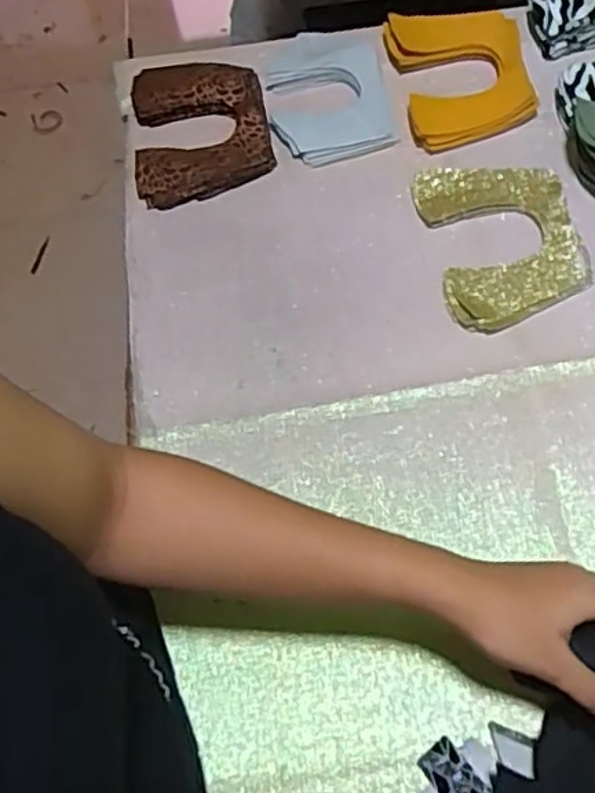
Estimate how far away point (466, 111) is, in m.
0.761
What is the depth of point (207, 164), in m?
0.768
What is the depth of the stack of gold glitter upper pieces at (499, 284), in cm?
69.5
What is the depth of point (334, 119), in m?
0.774
